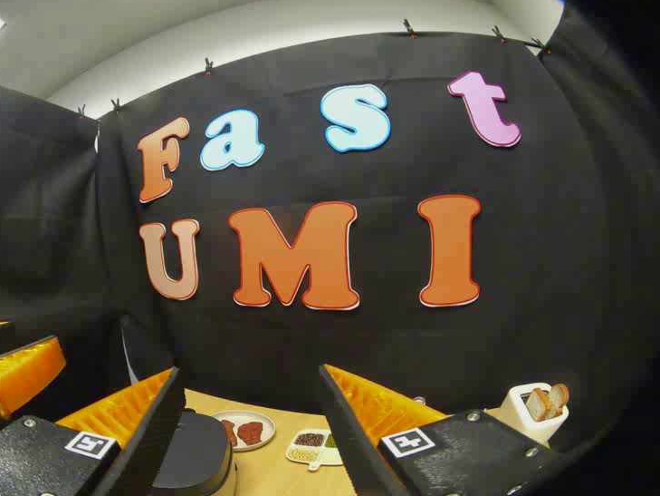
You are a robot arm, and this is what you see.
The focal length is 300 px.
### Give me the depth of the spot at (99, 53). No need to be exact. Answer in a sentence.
The spot at (99, 53) has a depth from the camera of 38 inches.

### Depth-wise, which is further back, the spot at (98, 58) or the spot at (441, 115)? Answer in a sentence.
Of the spot at (98, 58) and the spot at (441, 115), the camera is farther from the spot at (98, 58).

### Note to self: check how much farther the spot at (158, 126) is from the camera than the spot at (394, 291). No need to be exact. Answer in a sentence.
Behind the spot at (394, 291), at a greater camera distance, sits the spot at (158, 126), by 6 inches.

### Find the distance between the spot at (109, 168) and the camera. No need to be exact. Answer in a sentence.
The spot at (109, 168) appears at a camera distance of 33 inches.

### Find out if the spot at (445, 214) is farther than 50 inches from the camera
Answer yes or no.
no

